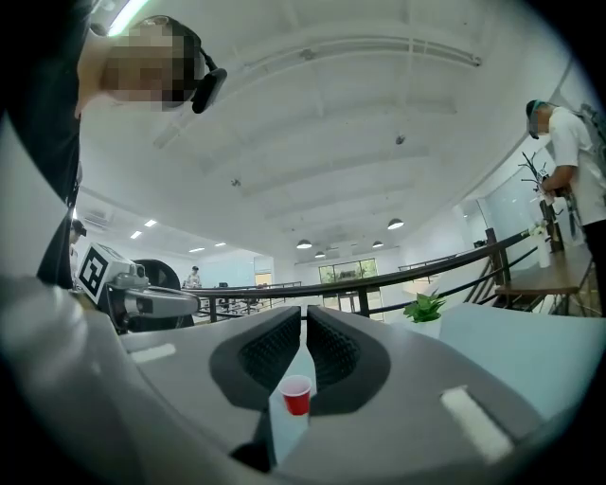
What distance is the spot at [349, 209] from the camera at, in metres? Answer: 5.45
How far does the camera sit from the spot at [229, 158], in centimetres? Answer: 274
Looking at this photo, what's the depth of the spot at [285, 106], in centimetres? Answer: 189
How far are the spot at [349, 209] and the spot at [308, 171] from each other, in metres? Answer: 2.60
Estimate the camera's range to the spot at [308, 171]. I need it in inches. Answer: 142
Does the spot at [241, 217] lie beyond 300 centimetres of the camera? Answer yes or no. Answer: yes
